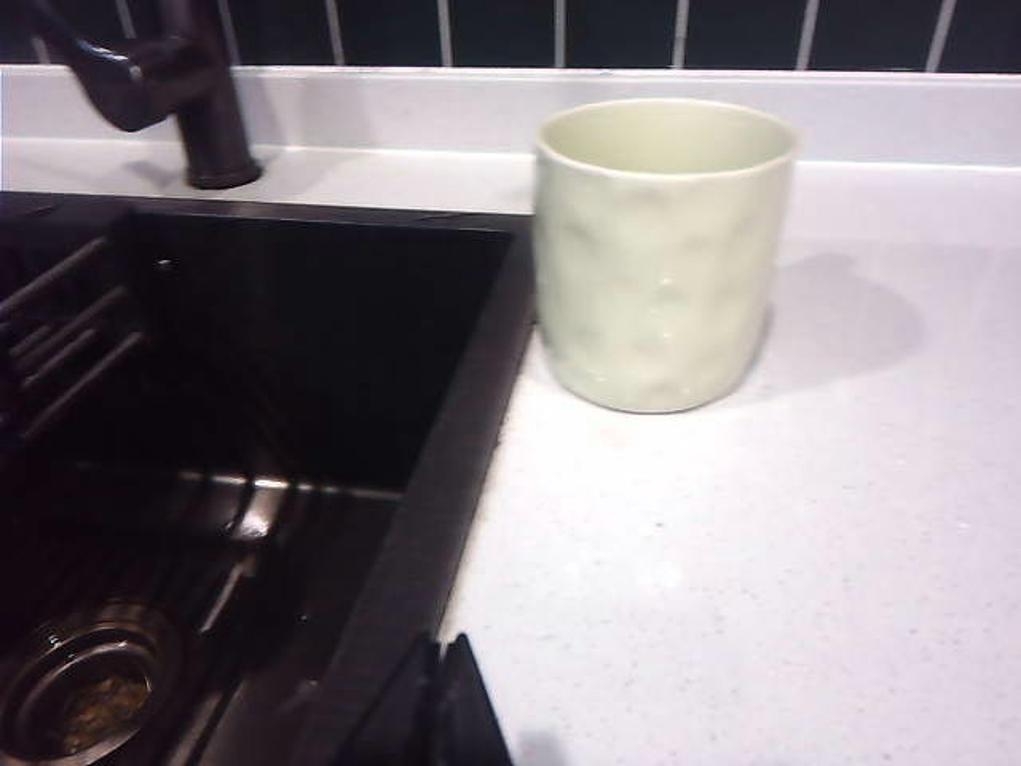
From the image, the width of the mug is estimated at 84 millimetres.
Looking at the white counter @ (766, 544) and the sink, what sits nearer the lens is the white counter.
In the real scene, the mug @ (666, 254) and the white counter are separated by 94 millimetres, point to point.
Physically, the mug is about 118 millimetres in length.
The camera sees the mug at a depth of 231 millimetres.
